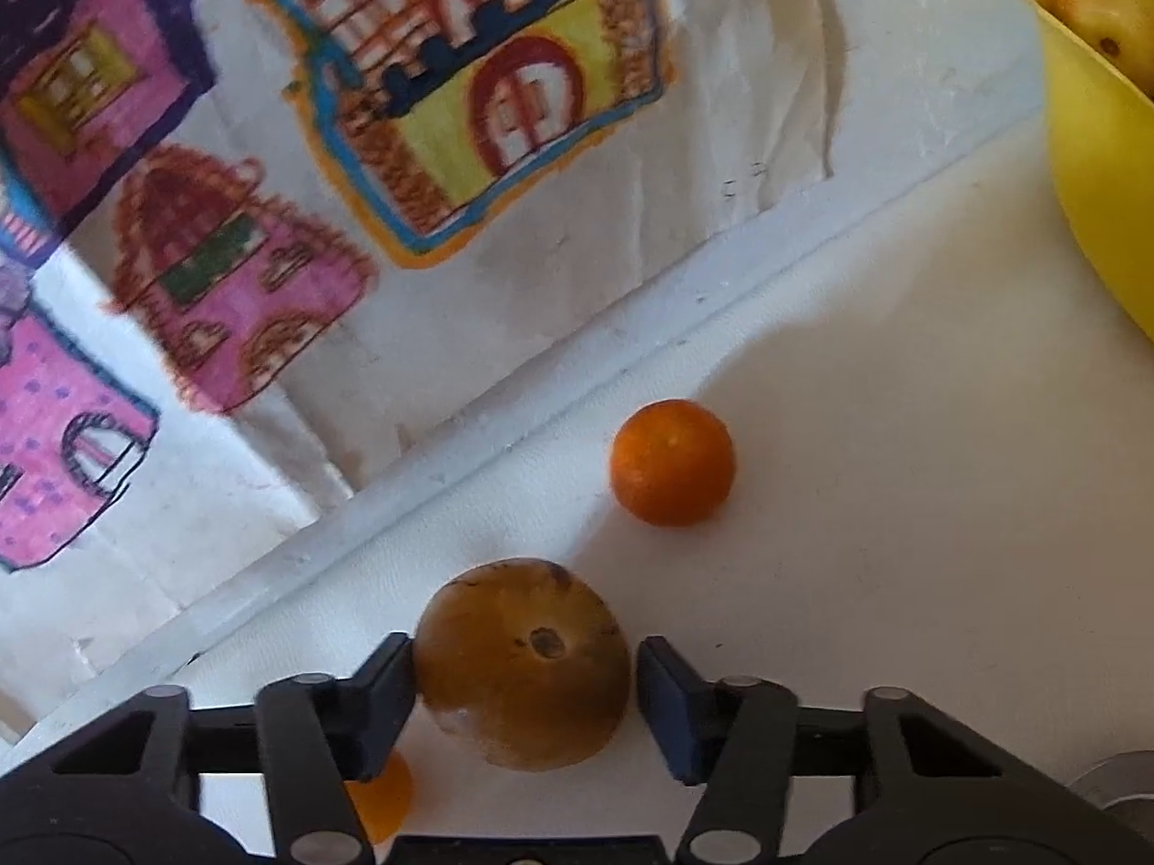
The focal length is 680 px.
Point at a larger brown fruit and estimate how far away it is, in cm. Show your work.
Position in the image: (521, 656)
Edges: (509, 560), (536, 770)
Span in pixels = sqrt((536 - 509)**2 + (770 - 560)**2) = 212 px
Actual span ~ 4.8 cm
Depth = focal length * actual span / span in pixels = 680 * 4.8 / 212 = 15.4 cm
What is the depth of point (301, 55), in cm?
10.0
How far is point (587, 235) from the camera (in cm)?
16.3
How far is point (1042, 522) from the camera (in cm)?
14.7
